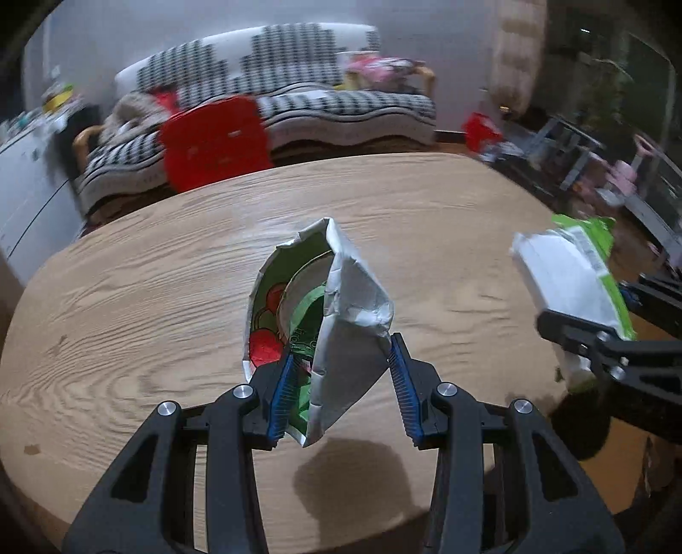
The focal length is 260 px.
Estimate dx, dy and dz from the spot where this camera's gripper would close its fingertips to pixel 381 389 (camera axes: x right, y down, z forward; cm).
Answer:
(3.2, 5.6, 6.5)

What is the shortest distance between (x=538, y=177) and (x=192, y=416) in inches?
60.19

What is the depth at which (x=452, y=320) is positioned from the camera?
24.0 cm

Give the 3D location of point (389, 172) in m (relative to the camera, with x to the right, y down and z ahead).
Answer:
(0.089, -0.194, 0.458)

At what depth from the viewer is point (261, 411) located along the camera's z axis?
2.80 inches

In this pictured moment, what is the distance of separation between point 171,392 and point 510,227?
495 mm

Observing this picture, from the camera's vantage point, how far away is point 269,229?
0.334 metres

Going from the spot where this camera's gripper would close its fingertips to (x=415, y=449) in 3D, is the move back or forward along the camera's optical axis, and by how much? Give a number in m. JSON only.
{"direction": "forward", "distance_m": 0.029}

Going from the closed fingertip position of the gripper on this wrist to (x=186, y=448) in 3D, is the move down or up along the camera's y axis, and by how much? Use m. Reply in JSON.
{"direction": "down", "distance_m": 0.019}

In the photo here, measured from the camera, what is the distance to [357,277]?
0.303 feet

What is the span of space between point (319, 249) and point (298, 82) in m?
1.467

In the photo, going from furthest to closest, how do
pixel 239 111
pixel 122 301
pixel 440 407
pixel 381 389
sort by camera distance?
pixel 239 111 → pixel 122 301 → pixel 381 389 → pixel 440 407

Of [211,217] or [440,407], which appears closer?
[440,407]

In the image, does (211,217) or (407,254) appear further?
(211,217)

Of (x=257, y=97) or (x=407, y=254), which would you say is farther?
(x=257, y=97)

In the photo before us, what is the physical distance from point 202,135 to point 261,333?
742 mm

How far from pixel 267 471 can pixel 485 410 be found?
162 millimetres

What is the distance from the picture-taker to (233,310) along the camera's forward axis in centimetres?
24.6

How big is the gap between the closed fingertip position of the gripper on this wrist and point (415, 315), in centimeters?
13.6

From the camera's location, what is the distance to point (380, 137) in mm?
1004

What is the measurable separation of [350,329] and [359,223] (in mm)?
271

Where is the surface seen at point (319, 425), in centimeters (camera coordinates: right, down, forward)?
(-0.8, 5.7, 8.8)

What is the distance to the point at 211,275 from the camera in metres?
0.277

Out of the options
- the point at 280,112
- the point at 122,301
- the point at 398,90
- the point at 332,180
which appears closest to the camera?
the point at 122,301

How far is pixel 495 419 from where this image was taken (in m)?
0.063

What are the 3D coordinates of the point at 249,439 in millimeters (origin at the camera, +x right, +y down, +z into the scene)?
(-27, 48, 63)

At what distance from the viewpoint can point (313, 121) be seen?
86.9cm
